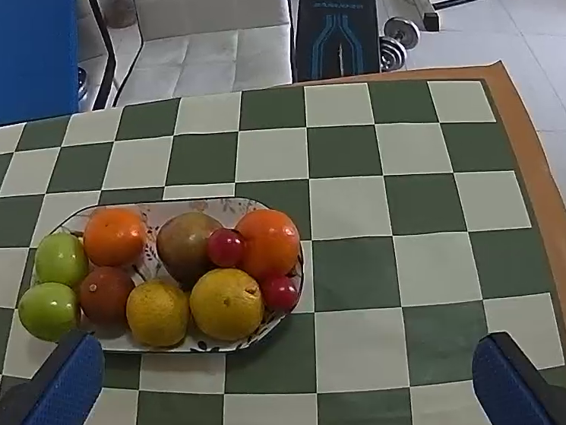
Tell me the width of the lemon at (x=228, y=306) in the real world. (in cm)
6.0
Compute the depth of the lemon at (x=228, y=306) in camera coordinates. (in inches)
14.2
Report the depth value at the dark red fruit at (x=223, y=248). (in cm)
38.5
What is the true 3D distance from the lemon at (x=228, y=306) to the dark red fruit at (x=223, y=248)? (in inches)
2.0
